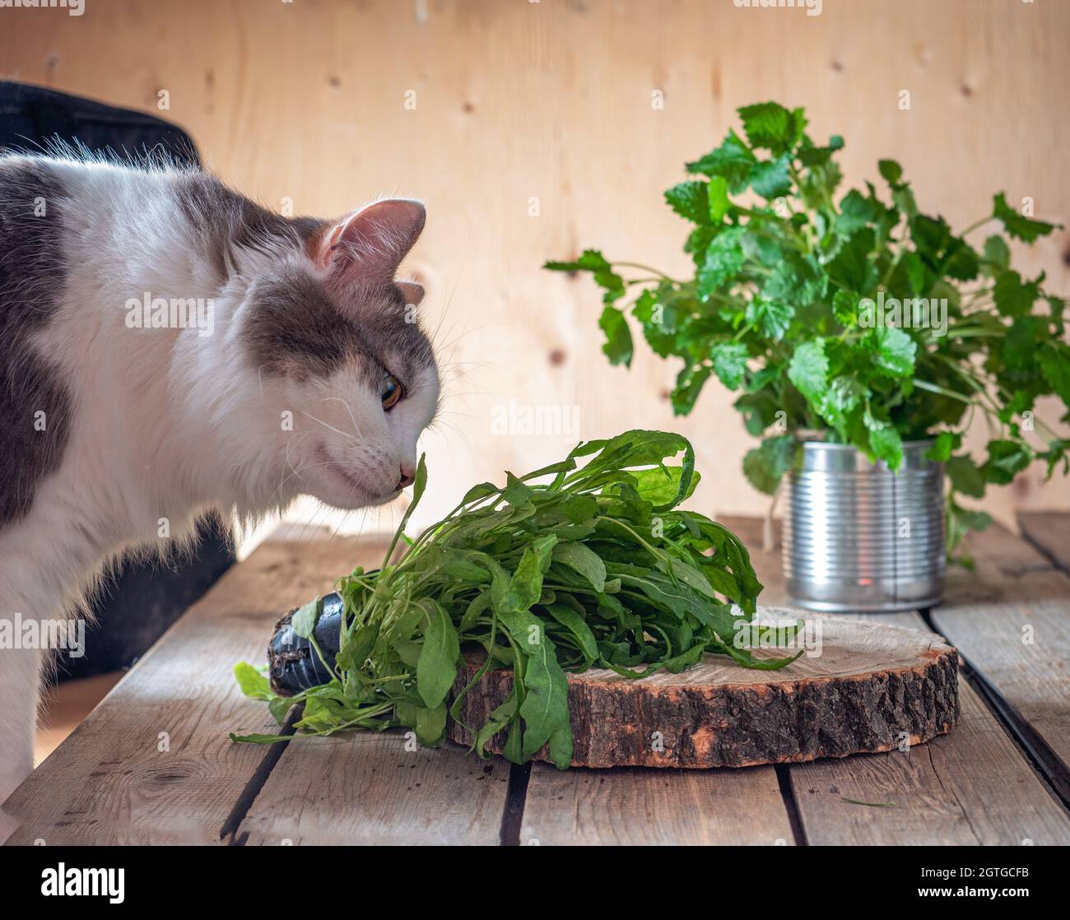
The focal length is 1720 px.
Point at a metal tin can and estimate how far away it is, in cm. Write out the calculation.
Pixel: (865, 531)
Endpoints: (837, 445), (890, 610)
Size in pixels = √((890 − 837)² + (610 − 445)²) = 173 px
Actual size ≈ 10.9 cm
Depth = focal length × actual size / size in pixels = 1720 × 10.9 / 173 = 108.4 cm
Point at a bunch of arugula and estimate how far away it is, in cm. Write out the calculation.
Pixel: (535, 598)
Endpoints: (231, 735), (732, 534)
Size in pixels = √((732 − 231)² + (735 − 534)²) = 540 px
Actual size ≈ 26.0 cm
Depth = focal length × actual size / size in pixels = 1720 × 26.0 / 540 = 82.8 cm
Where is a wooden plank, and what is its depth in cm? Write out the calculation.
Pixel: (655, 806)
Endpoints: (524, 806), (785, 809)
Size in pixels = √((785 − 524)² + (809 − 806)²) = 261 px
Actual size ≈ 11.4 cm
Depth = focal length × actual size / size in pixels = 1720 × 11.4 / 261 = 75.1 cm
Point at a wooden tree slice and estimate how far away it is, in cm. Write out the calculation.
Pixel: (752, 705)
Endpoints: (448, 731), (958, 684)
Size in pixels = √((958 − 448)² + (731 − 684)²) = 512 px
Actual size ≈ 23.5 cm
Depth = focal length × actual size / size in pixels = 1720 × 23.5 / 512 = 78.9 cm
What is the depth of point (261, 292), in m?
0.867
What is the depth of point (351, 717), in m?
0.840
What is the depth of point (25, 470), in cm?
83.8
